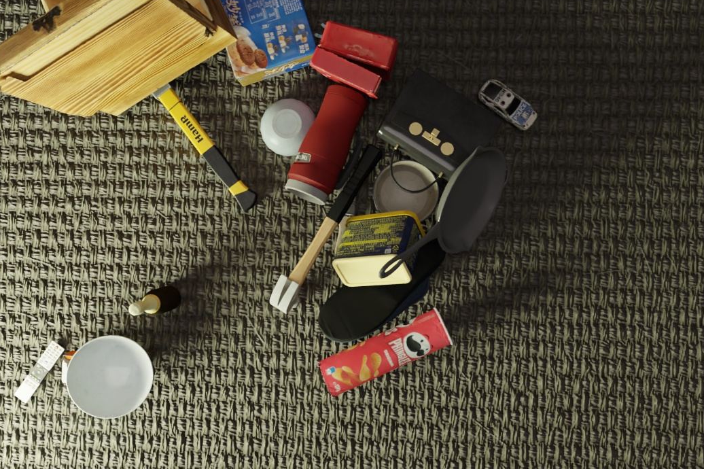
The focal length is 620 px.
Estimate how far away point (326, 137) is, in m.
1.063
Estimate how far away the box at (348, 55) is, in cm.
106.2
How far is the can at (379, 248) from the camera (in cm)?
106.0
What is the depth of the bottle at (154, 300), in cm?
106.3
